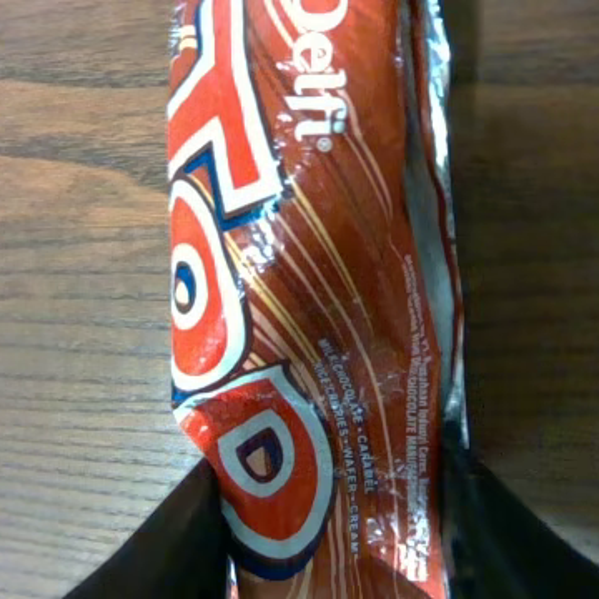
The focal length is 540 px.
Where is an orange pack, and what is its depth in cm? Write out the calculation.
Pixel: (318, 298)
Endpoints: (172, 301), (458, 295)
Span in the image = √((458 − 172)² + (301 − 295)²) = 286 px
Real span ≈ 4.4 cm
Distance = focal length × real span ÷ span in the image = 540 × 4.4 ÷ 286 = 8.3 cm
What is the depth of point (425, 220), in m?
0.081
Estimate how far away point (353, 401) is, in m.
0.078
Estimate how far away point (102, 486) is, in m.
0.118
